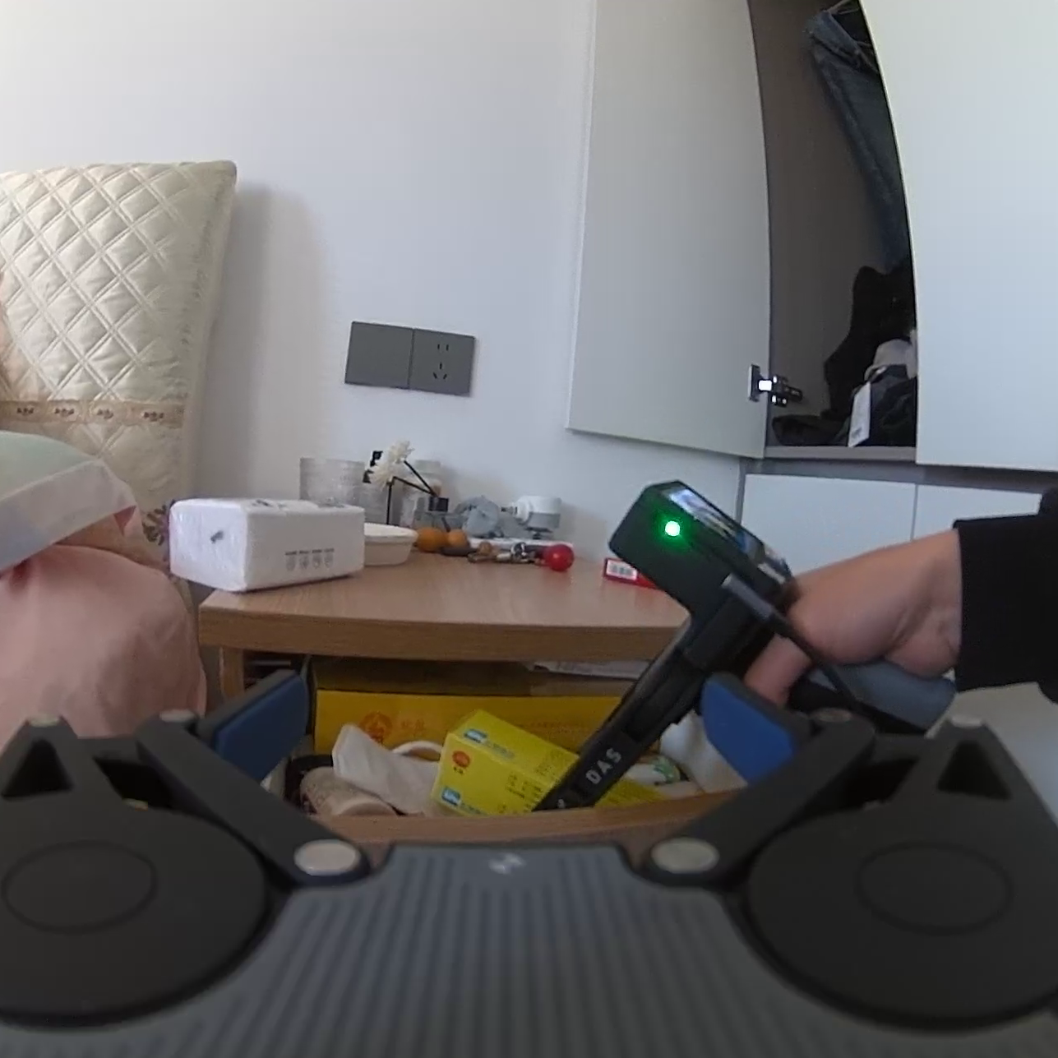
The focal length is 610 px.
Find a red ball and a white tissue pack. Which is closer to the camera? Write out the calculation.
Red ball: at (559, 558), depth ≈ 63.8 cm
White tissue pack: at (226, 543), depth ≈ 37.3 cm
Depths: 37.3 < 63.8
Answer: white tissue pack
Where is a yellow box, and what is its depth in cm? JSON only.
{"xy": [496, 766], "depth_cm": 31.9}
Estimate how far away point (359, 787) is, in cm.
32.4
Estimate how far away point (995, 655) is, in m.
0.20
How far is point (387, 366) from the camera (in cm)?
77.9
